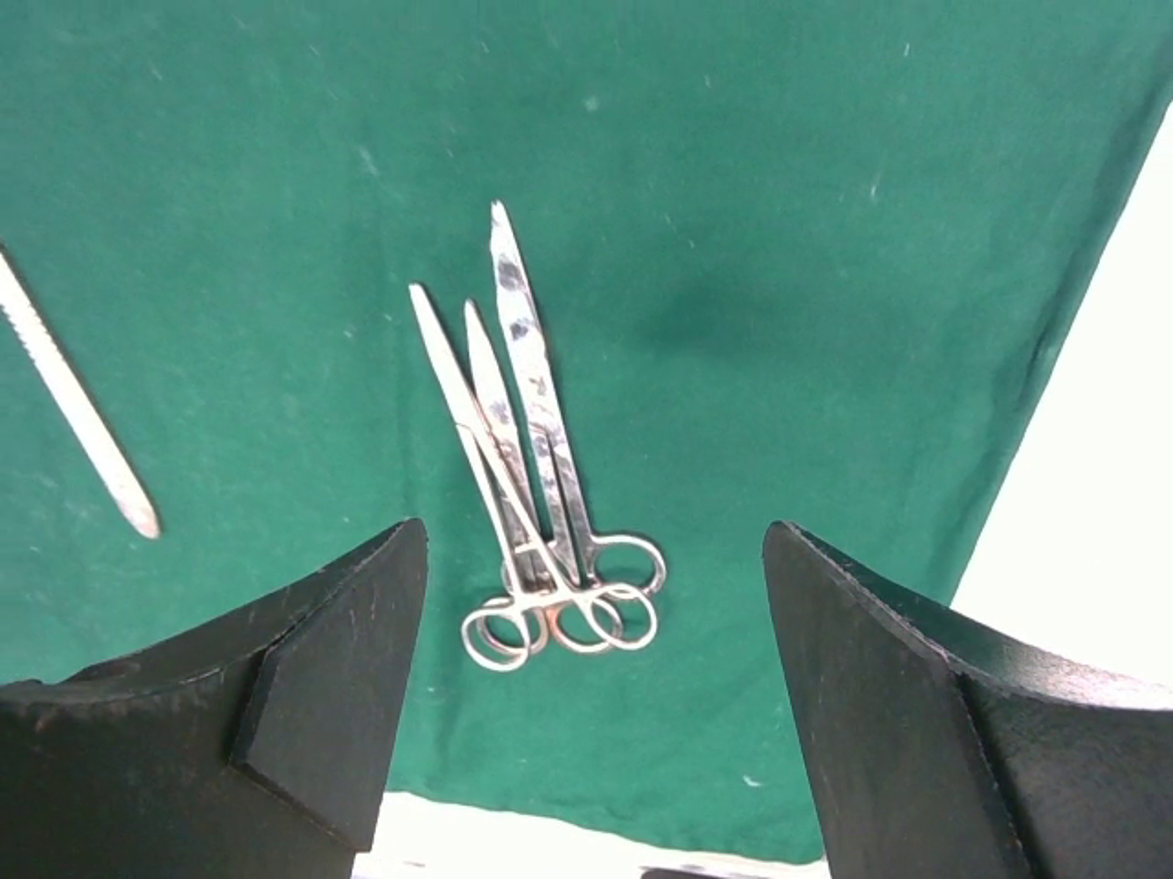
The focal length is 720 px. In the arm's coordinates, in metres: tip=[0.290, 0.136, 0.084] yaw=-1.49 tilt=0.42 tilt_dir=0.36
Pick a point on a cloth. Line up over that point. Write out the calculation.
Cloth: at (812, 227)
Where the gripper would land: (626, 401)
Gap right in the image ≈ 0.047 m
Gap up in the image ≈ 0.051 m
Image right, in the arm's axes = (cos(yaw), sin(yaw)) = (cos(-1.49), sin(-1.49)) = (0.081, -0.997)
Image up, in the arm's axes = (-sin(yaw), cos(yaw)) = (0.997, 0.081)
Move = gap right × image right + gap up × image up = 0.047 × (0.081, -0.997) + 0.051 × (0.997, 0.081) = (0.055, -0.043) m
New position = tip + move = (0.290, 0.136) + (0.055, -0.043) = (0.345, 0.093) m
Length of the move = √(0.055² + (-0.043)²) = 0.070 m
Lined up to begin with (within 0.02 m)? 0.070 ≥ 0.02, so no
